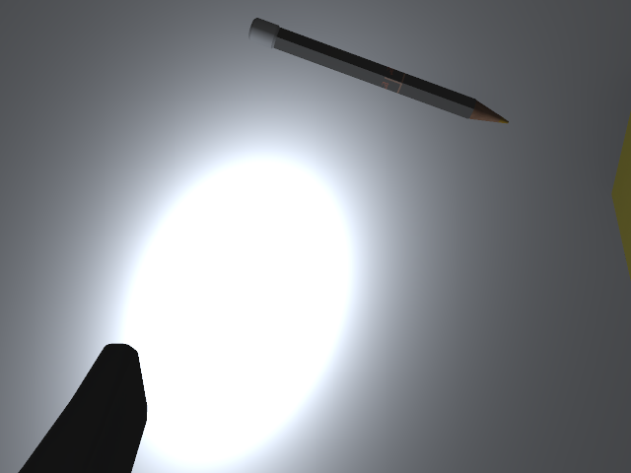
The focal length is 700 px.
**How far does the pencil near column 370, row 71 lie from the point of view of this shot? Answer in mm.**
263 mm

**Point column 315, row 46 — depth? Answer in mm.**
263 mm

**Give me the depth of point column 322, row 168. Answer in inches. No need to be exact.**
12 in

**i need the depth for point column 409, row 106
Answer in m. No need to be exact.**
0.28 m

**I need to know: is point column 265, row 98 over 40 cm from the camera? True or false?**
False

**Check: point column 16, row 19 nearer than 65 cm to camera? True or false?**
True

